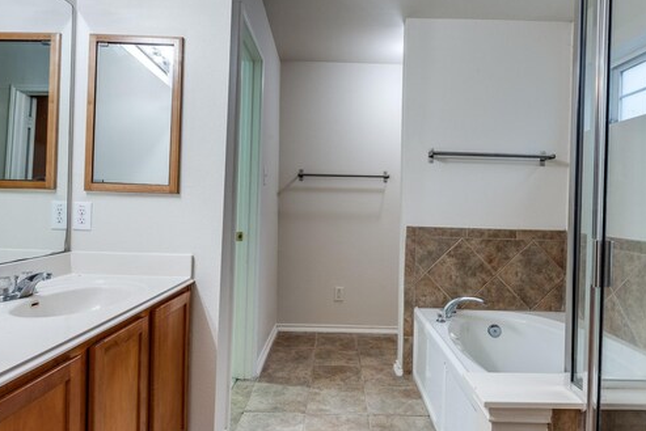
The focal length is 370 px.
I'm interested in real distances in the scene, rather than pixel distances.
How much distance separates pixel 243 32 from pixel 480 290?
2198 millimetres

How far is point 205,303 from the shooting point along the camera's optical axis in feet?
5.56

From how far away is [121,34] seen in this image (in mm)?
1686

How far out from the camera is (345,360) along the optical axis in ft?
9.36

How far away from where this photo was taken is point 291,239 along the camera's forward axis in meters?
3.43

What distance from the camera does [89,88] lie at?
1.69 metres

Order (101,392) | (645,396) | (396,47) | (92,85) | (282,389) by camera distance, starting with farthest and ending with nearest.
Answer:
(396,47) → (282,389) → (92,85) → (645,396) → (101,392)

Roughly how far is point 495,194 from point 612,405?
1580 millimetres

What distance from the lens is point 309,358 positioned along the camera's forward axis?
290 centimetres

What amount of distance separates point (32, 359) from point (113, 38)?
141 cm

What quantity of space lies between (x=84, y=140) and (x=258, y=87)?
115cm

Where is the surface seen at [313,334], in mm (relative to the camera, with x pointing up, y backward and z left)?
(-1074, -3390, 76)

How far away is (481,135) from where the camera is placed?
2580 mm

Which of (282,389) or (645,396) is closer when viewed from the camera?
(645,396)

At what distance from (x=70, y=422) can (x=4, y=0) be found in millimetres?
1433

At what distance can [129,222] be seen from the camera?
1694 mm

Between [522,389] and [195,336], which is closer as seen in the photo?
[522,389]

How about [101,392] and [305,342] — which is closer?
[101,392]

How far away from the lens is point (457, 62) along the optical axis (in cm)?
257

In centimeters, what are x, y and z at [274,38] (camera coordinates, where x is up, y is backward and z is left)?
(140, -295, 38)

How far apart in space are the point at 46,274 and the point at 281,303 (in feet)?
7.32

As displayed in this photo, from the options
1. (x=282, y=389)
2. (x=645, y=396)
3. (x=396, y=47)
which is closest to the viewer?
(x=645, y=396)

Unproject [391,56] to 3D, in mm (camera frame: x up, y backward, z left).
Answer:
(1387, -3225, -601)
